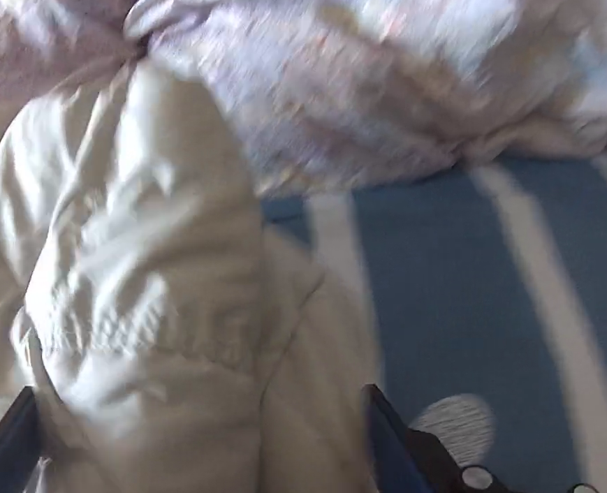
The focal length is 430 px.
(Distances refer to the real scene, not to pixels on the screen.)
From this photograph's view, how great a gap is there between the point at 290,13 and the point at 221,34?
0.054 meters

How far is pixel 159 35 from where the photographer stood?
0.306m

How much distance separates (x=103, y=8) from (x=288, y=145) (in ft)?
0.675

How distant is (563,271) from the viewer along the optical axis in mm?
239

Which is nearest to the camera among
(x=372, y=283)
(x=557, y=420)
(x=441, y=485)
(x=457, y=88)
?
(x=441, y=485)

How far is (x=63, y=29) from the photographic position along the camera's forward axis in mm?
290

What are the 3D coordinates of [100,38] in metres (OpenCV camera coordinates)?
(-0.163, -0.185, 0.310)

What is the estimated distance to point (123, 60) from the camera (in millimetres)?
329

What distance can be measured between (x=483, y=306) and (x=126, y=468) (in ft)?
0.679

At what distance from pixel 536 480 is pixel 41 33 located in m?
0.461

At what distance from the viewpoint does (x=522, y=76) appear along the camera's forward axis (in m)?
0.291

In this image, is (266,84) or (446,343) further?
(266,84)

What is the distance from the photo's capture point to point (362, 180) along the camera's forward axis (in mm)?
298

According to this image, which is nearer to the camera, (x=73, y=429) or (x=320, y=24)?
(x=73, y=429)

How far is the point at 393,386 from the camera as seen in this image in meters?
0.208

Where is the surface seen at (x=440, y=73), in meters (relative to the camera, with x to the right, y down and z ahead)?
(0.104, -0.124, 0.284)

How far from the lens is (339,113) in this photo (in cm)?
29.2
